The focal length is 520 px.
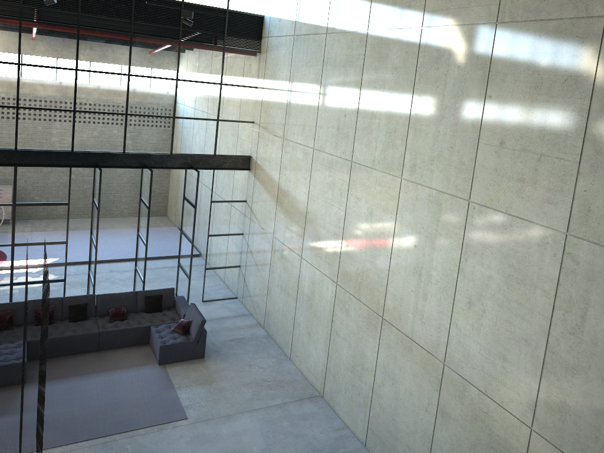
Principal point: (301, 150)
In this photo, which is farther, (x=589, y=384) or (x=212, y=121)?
(x=212, y=121)

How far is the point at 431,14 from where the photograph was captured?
751cm

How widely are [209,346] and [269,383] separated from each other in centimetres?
180

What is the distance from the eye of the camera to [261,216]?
41.2ft

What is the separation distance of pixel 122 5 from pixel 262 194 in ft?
17.5

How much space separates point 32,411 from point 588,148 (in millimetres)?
9173

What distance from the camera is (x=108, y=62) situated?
11337mm

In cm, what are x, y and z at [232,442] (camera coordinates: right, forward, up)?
(-112, 837, -471)

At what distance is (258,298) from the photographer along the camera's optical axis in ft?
41.2

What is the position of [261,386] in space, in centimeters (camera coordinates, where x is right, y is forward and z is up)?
(-79, 996, -454)

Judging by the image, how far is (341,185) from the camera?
947 cm

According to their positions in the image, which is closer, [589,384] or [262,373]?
[589,384]

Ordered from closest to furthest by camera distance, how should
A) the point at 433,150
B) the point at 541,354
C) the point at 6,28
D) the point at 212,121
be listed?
the point at 541,354 < the point at 433,150 < the point at 6,28 < the point at 212,121

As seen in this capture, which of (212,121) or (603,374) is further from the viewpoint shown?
(212,121)

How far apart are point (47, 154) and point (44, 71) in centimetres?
175

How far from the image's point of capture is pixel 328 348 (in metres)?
9.67

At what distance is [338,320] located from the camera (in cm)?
940

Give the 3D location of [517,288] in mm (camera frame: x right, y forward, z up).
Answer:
(2525, 6063, -1608)

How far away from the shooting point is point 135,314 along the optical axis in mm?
11456

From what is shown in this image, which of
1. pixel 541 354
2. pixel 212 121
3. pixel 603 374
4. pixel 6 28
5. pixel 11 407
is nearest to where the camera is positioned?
pixel 603 374

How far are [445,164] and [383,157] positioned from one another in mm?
1404

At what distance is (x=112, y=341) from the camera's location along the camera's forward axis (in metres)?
10.6

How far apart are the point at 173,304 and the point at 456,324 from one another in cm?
716
